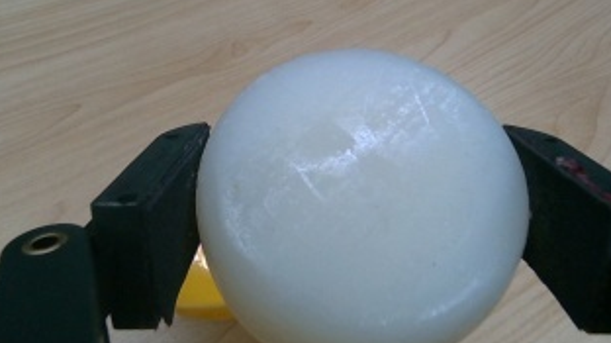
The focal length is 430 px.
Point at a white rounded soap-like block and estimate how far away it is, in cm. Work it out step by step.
Position in the image: (361, 193)
Edges: (198, 205), (527, 205)
Span in pixels = 527 - 198 = 329 px
True span: about 6.2 cm
Depth = focal length * true span / span in pixels = 430 * 6.2 / 329 = 8.1 cm
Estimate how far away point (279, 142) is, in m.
0.080
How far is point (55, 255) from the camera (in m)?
0.060
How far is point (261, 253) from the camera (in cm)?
7.2
